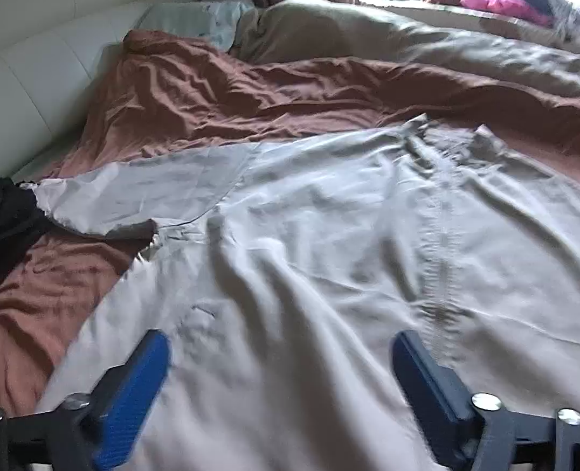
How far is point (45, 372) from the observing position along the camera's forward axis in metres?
0.30

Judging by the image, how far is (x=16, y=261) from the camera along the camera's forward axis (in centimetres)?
45.7

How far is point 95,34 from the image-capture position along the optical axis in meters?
0.81

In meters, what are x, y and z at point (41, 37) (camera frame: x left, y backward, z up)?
(0.711, -0.639, 0.580)

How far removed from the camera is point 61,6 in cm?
67.0

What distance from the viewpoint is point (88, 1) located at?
29.66 inches

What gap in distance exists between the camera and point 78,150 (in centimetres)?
78.7

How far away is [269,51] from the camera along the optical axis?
1011 mm

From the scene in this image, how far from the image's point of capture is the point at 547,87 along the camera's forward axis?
22.77 inches

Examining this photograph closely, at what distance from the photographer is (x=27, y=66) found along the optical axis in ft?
2.05
